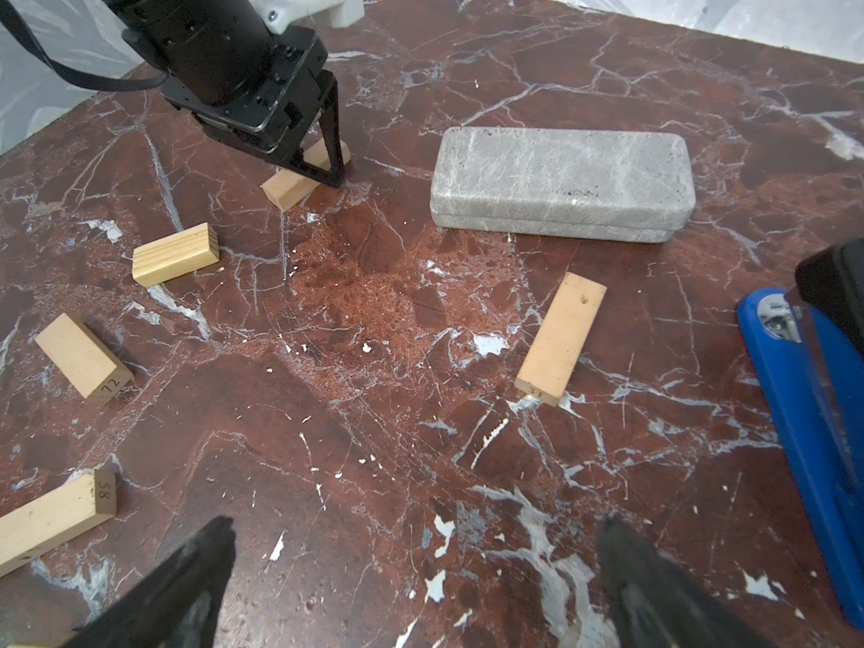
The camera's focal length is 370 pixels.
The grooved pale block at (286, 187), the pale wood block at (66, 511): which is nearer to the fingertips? pale wood block
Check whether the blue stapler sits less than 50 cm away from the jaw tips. Yes
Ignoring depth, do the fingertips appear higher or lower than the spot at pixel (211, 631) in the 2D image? Higher
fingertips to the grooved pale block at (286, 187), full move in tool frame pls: Left: 9.8 cm / up: 4.8 cm / forward: 25.4 cm
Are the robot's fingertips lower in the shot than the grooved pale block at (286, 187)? Yes
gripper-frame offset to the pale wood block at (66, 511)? Left: 18.7 cm / down: 8.7 cm / forward: 7.6 cm
